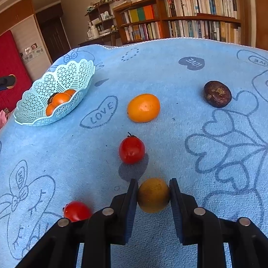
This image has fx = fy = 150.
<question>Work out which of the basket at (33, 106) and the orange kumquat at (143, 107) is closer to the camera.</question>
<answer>the orange kumquat</answer>
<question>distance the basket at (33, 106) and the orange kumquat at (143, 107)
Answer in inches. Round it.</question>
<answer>12 inches</answer>
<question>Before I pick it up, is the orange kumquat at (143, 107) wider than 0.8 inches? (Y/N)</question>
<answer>Y</answer>
